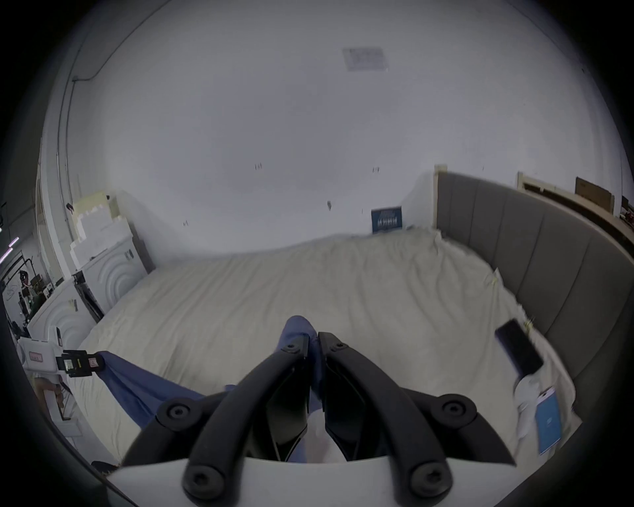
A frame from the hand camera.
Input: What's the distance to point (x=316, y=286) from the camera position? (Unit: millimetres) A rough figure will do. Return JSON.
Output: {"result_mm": 643}
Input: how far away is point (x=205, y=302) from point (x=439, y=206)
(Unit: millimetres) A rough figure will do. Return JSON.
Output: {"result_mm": 1166}
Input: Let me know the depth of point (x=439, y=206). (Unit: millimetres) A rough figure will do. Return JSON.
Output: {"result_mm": 798}
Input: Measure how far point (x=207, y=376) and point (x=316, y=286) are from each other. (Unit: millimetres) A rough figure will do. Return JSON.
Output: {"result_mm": 446}
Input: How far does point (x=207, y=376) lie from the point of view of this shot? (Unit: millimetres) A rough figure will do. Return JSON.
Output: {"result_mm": 364}
